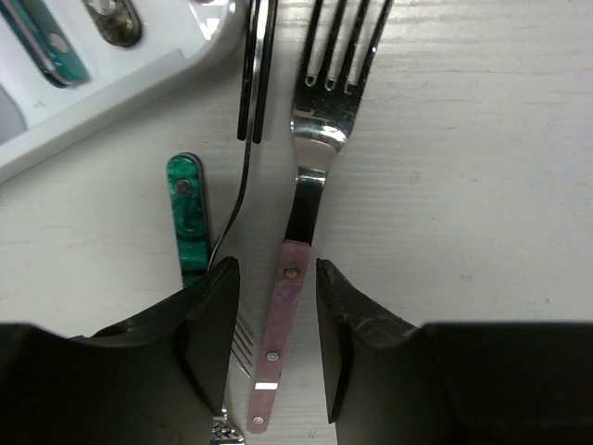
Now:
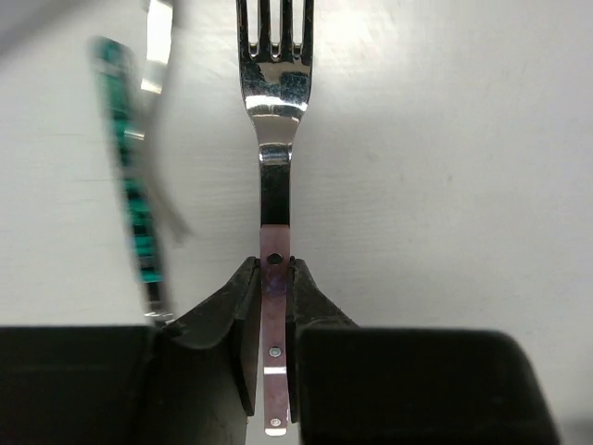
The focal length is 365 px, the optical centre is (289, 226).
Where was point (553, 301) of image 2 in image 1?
out of view
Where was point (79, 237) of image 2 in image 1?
hidden
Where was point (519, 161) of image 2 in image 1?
out of view
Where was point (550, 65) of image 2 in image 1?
out of view
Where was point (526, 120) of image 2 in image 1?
out of view
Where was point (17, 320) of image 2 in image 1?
hidden
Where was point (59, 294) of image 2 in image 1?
hidden
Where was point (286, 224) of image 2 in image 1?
moved
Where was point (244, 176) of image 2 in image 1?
hidden
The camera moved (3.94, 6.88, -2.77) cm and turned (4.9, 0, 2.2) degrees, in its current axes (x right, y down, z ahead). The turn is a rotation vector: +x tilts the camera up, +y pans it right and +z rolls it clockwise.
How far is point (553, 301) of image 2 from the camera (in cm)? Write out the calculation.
Same point in image 1: out of view, so can't triangulate
Depth by eye ≈ 21.2 cm
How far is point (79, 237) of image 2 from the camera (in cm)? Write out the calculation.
Same point in image 1: hidden, so can't triangulate
Depth by eye ≈ 19.8 cm
